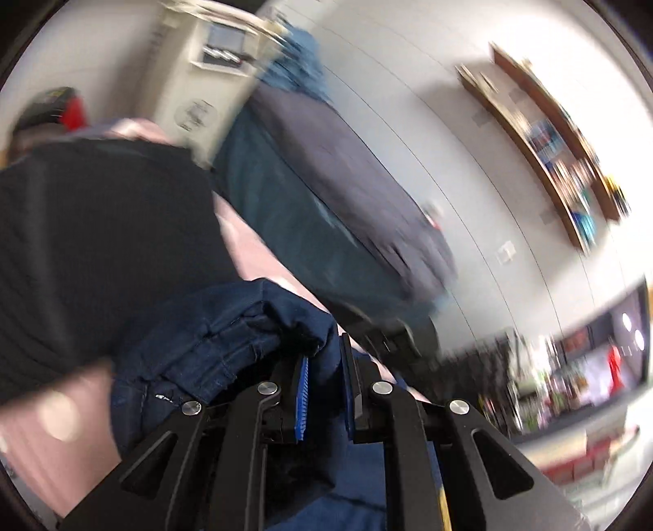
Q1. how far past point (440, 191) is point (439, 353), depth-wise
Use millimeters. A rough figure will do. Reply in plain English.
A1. 246 millimeters behind.

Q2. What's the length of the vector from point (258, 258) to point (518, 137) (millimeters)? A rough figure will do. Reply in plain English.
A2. I'd say 1404 millimeters.

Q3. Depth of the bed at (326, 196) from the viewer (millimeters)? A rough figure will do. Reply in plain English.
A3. That's 1011 millimeters.

